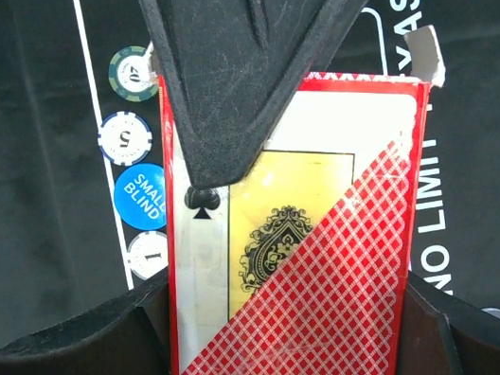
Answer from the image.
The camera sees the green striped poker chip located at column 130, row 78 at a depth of 0.301 metres.
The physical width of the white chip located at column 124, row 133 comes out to 0.040 metres.
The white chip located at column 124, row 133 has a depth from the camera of 0.305 metres.
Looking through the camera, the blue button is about 0.308 metres away.
